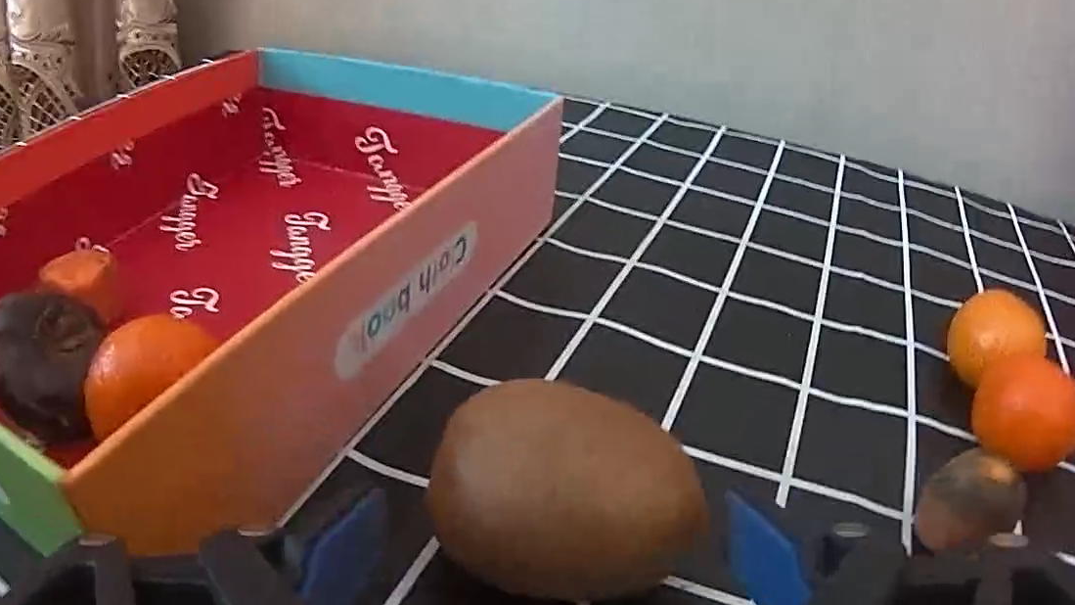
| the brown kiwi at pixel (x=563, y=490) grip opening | 5 cm |
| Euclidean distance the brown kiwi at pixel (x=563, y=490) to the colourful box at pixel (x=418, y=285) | 10 cm |
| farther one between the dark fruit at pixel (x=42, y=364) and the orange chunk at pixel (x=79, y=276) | The orange chunk |
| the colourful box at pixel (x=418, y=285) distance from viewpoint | 20 cm |
